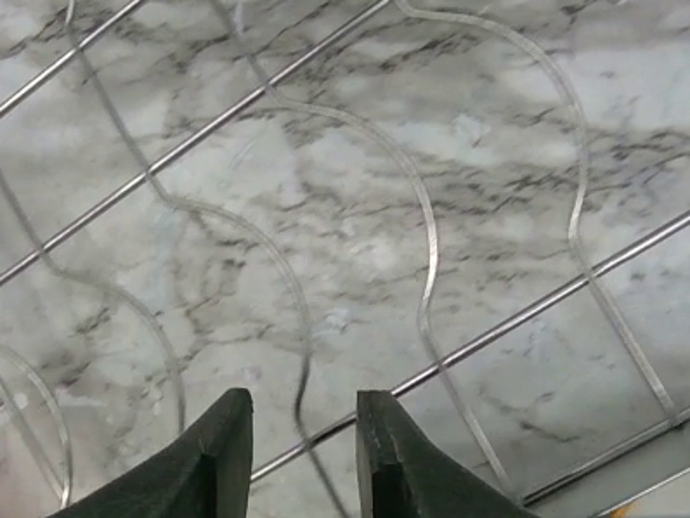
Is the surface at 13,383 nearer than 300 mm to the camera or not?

Yes.

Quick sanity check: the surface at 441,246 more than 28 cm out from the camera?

No.

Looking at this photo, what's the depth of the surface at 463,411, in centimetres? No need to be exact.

I'd say 20 cm.

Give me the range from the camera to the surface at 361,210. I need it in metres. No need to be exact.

Depth: 0.21 m.

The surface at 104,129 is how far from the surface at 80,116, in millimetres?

11 mm or so.

